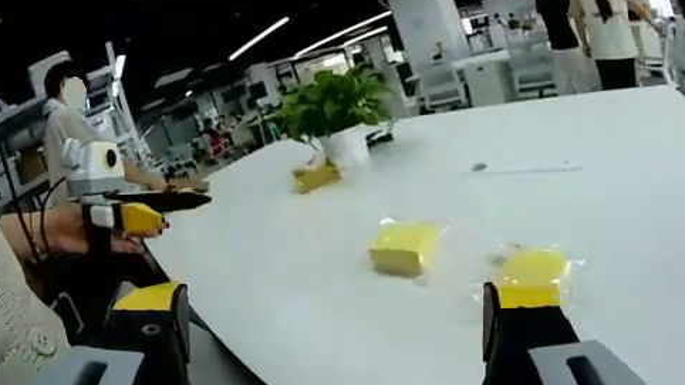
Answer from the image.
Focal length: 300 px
**Question:** Does the green plant located at 337,102 measure less than 460 mm from side to side? Return JSON.
**Answer:** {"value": true}

**Question:** Need to know how long the green plant located at 337,102 is before moving on. Answer in millimetres. Return JSON.
**Answer:** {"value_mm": 356}

**Question:** Camera-to-green plant located at 337,102 range, in millimetres? Return JSON.
**Answer:** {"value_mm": 905}

